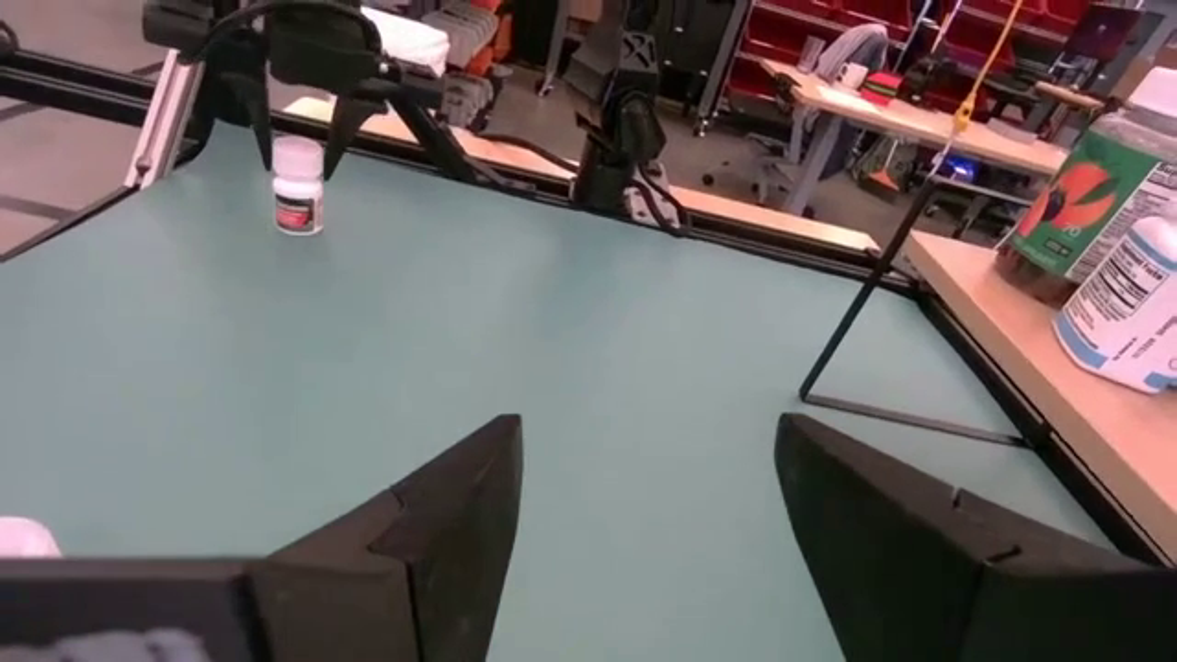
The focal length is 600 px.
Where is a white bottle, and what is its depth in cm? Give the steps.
Location: (297, 149)
Endpoints: (297, 136), (297, 234)
Size in the image = 234 - 136 = 98 px
Physical size ≈ 7.0 cm
Depth = focal length × physical size / size in the image = 600 × 7.0 / 98 = 42.9 cm
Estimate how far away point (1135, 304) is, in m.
0.252
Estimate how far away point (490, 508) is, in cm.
8.2
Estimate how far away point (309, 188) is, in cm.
43.4
